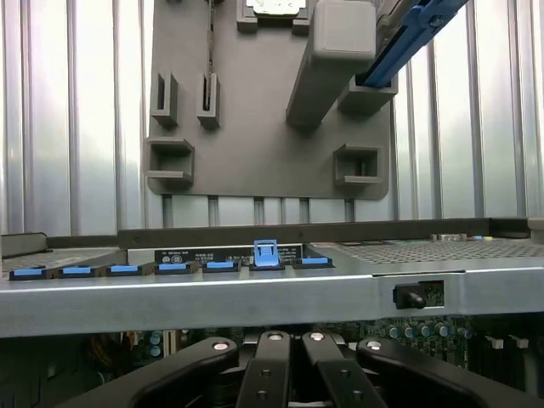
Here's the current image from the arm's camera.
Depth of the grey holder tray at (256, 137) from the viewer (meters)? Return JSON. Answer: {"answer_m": 0.292}
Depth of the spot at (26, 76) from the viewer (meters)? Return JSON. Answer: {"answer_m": 0.290}
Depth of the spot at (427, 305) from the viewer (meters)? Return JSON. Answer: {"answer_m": 0.127}
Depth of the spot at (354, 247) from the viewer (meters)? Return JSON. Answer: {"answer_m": 0.231}
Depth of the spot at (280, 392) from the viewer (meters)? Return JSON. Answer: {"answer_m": 0.075}
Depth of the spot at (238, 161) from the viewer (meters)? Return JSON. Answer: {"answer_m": 0.290}
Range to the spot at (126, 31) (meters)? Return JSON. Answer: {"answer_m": 0.295}
